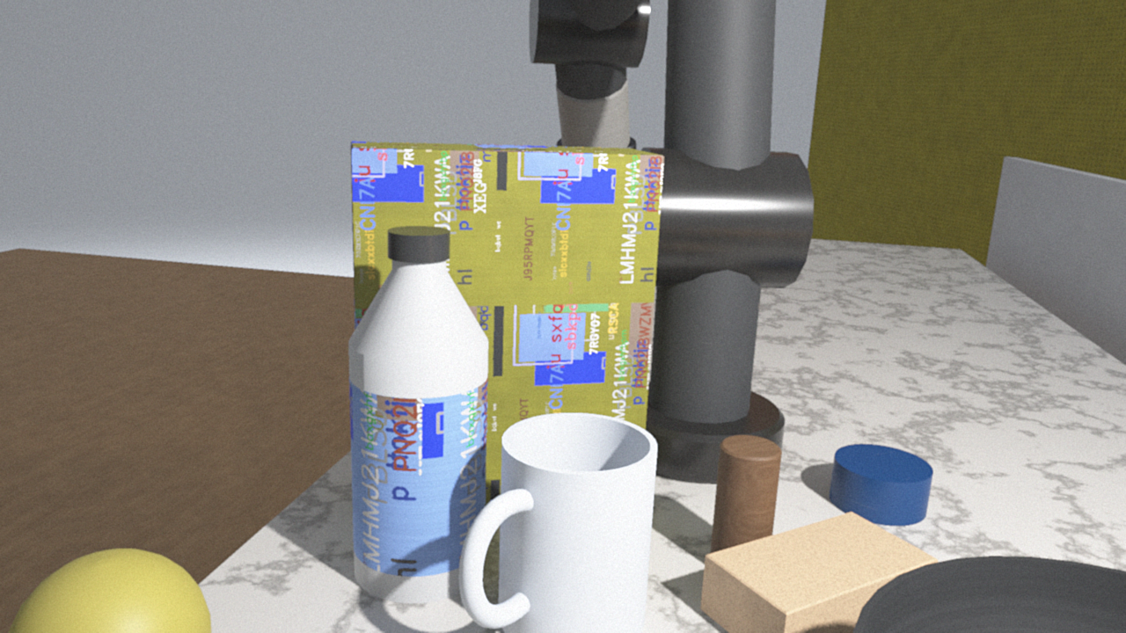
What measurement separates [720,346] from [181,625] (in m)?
0.364

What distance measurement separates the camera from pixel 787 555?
1.392 feet

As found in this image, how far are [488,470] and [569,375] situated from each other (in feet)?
0.249

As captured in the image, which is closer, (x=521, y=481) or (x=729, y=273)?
(x=521, y=481)

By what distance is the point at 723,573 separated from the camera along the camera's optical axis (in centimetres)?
41.1

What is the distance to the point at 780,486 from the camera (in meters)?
0.573

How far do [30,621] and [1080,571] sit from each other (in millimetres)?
398

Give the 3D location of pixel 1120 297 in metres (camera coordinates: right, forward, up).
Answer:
(0.668, 1.025, 0.023)

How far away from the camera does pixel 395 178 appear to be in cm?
46.1

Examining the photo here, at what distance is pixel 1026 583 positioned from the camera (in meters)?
0.345

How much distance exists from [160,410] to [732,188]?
9.440 feet

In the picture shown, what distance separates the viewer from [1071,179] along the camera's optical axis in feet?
3.963

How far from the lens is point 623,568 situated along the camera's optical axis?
15.13 inches

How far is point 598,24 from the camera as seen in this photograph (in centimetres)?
76.3

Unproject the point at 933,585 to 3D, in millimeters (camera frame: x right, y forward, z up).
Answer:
(146, 336, -106)

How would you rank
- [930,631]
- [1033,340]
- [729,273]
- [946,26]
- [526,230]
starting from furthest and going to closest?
[946,26] > [1033,340] > [729,273] > [526,230] > [930,631]

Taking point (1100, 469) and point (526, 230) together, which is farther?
point (1100, 469)

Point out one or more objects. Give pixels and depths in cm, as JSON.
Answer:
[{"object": "box", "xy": [805, 577], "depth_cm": 40.5}]
